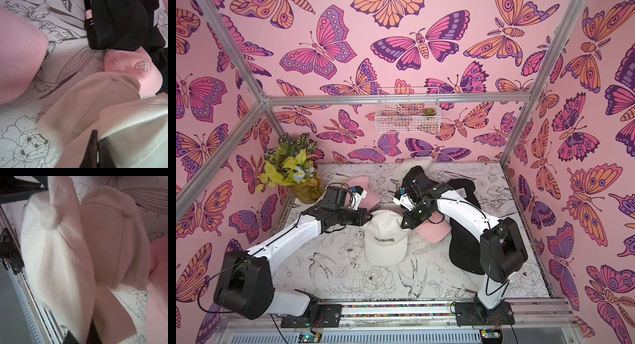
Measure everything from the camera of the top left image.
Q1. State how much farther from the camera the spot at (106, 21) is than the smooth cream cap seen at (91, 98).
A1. ~2.1 in.

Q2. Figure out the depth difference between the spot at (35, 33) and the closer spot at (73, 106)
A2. ~1.1 in.

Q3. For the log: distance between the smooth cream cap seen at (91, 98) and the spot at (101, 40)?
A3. ~5.5 in.

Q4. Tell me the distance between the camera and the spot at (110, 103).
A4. ~5.4 in.

